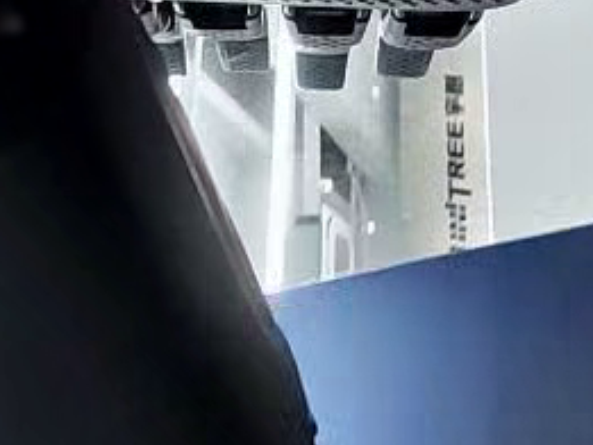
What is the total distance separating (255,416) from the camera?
0.070 meters

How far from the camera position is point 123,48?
0.059 meters

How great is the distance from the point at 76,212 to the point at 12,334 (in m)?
0.010

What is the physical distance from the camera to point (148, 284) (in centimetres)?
6.0

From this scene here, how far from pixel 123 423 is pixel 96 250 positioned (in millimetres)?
16

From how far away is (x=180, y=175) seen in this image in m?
0.064

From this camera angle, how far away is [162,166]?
0.202 feet

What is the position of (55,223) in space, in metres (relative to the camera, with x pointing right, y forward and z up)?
(-0.018, 0.053, 0.000)

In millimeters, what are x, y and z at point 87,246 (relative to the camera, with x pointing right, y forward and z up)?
(-17, 55, -2)

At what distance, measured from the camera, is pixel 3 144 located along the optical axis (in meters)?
0.049

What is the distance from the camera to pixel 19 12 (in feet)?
0.160

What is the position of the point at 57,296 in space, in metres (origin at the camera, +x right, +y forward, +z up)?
(-0.018, 0.054, -0.006)

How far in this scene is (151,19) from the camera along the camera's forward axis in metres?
0.123

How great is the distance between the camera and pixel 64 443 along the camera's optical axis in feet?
0.192
